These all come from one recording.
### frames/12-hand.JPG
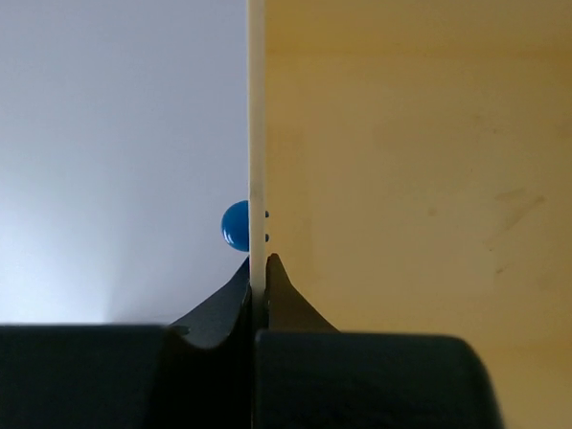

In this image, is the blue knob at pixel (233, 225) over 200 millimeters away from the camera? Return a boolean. False
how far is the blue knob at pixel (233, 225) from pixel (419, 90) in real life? The blue knob at pixel (233, 225) lies at a distance from pixel (419, 90) of about 114 millimeters.
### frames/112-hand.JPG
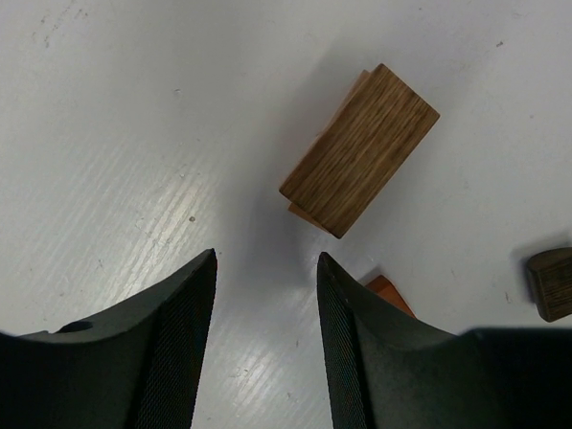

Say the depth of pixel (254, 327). Pixel (254, 327) appears at a camera distance of 201 millimeters.
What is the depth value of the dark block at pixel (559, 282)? The dark block at pixel (559, 282) sits 193 millimeters from the camera.
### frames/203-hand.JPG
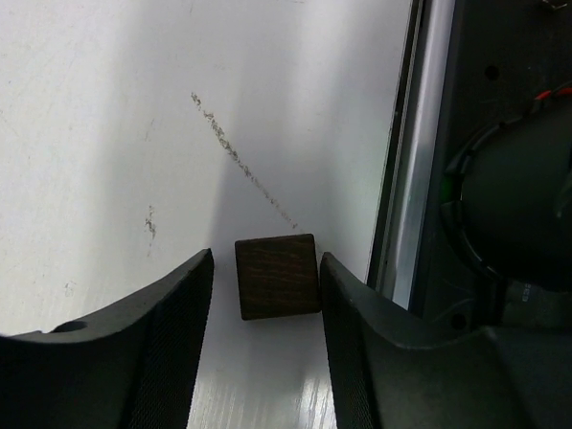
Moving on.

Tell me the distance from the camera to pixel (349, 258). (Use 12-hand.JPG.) Pixel (349, 258) lies at roughly 188 millimeters from the camera.
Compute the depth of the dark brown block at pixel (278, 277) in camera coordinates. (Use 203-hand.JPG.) The depth of the dark brown block at pixel (278, 277) is 137 millimeters.
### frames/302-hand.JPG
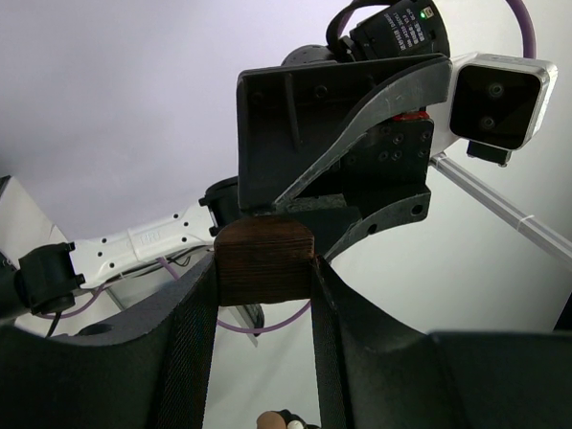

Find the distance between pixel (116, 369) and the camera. The depth at pixel (116, 369) is 52 millimeters.
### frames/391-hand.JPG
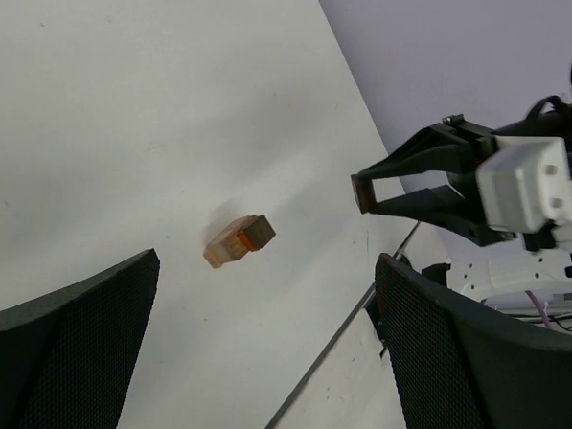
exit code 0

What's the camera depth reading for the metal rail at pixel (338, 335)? The distance between the lens and the metal rail at pixel (338, 335) is 633 millimeters.
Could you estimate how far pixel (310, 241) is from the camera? The range from the camera to pixel (310, 241) is 632 millimeters.
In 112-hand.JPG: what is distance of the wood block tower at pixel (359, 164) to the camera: From where the picture was taken, the wood block tower at pixel (359, 164) is about 137 millimeters away.
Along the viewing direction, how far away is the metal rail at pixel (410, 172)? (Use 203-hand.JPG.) The metal rail at pixel (410, 172) appears at a camera distance of 156 millimeters.
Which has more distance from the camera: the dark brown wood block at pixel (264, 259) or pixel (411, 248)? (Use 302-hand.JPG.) Of pixel (411, 248) and the dark brown wood block at pixel (264, 259), the more distant from the viewpoint is pixel (411, 248).
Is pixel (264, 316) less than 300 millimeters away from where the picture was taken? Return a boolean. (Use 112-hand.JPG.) True
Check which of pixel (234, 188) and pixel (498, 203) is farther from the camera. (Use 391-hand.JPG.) Depth comparison of pixel (234, 188) and pixel (498, 203): the farther is pixel (234, 188).
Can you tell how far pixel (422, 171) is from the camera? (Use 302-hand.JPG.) Pixel (422, 171) is at a depth of 217 millimeters.
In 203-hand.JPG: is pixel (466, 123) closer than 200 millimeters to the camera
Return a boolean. True
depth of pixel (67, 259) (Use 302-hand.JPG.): The estimated depth of pixel (67, 259) from the camera is 493 millimeters.
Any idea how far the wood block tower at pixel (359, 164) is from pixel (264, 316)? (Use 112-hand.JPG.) The segment joining the wood block tower at pixel (359, 164) and pixel (264, 316) has a length of 105 millimeters.
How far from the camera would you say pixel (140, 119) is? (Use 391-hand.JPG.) The depth at pixel (140, 119) is 459 millimeters.
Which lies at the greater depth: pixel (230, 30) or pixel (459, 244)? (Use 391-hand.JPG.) Ranking pixel (230, 30) and pixel (459, 244) by depth, the farther comes out as pixel (459, 244).
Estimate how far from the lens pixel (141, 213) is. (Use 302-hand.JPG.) Pixel (141, 213) is at a depth of 831 millimeters.
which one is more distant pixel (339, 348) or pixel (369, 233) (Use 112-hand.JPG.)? Comparing pixel (339, 348) with pixel (369, 233), the object at greater depth is pixel (369, 233).
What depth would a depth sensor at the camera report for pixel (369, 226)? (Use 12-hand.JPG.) From the lens, pixel (369, 226) is about 187 millimeters away.
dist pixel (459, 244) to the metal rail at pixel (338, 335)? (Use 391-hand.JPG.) Measured in 3D, the distance from pixel (459, 244) to the metal rail at pixel (338, 335) is 487 millimeters.
